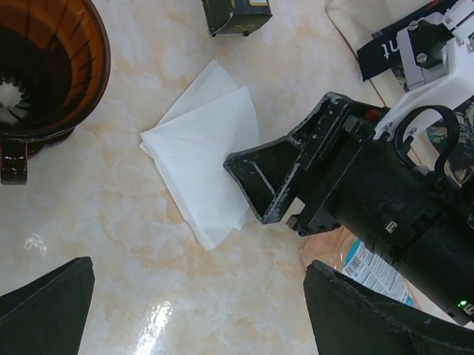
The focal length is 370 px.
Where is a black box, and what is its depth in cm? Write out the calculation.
Position in the image: (231, 16)
Edge pixels: (206, 16), (271, 16)
Apparent size = 271 − 206 = 65 px
Physical size ≈ 5.8 cm
Depth = focal length × physical size / apparent size = 370 × 5.8 / 65 = 33.0 cm
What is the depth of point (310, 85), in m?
0.39
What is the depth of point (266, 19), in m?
0.33
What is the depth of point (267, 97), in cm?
36.6
